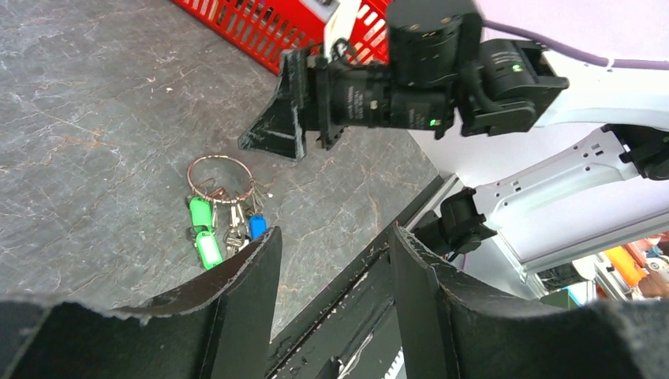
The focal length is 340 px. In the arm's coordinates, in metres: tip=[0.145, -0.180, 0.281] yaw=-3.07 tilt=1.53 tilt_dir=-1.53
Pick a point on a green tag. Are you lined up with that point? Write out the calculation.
Green tag: pixel (205, 240)
Where the gripper would land if lowered vertically: (175, 347)
Error right in the picture ≈ 0.000 m
Error up in the picture ≈ 0.115 m
Picture right, in the arm's axes = (cos(yaw), sin(yaw)) = (cos(-3.07), sin(-3.07)) = (-0.997, -0.072)
Picture up, in the arm's axes = (-sin(yaw), cos(yaw)) = (0.072, -0.997)
Move = error right × picture right + error up × picture up = 0.000 × (-0.997, -0.072) + 0.115 × (0.072, -0.997) = (0.008, -0.115) m
Target = tip + move = (0.145, -0.180) + (0.008, -0.115) = (0.153, -0.295) m
Distance to move = √(0.008² + (-0.115)²) = 0.115 m
Lined up (within 0.02 m)? 0.115 ≥ 0.02, so no
